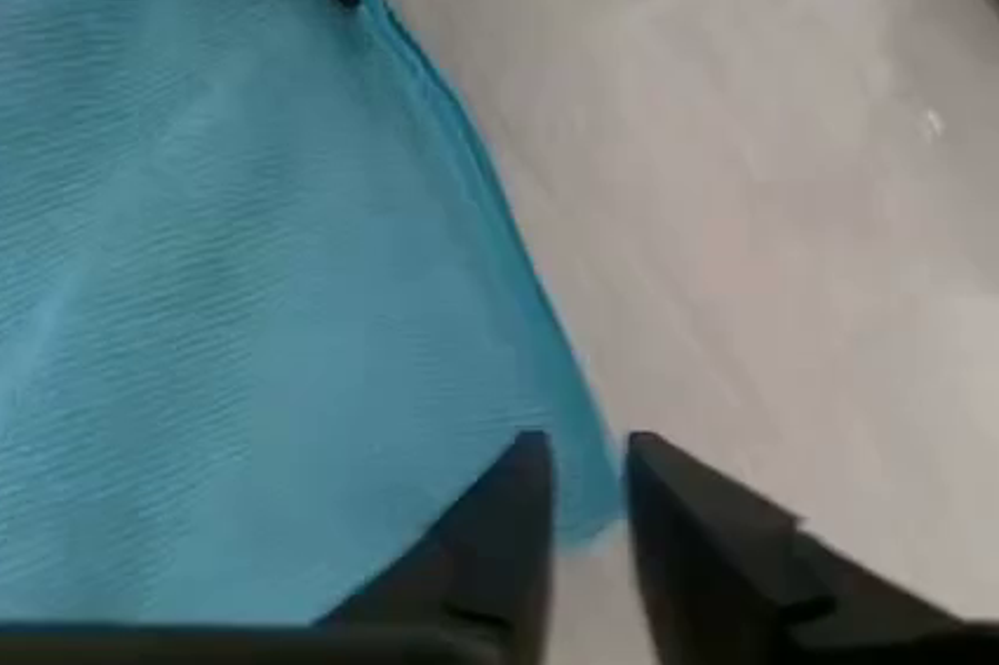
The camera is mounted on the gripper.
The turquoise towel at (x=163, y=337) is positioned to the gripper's left.
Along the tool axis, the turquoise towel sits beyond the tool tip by 4.4 cm.
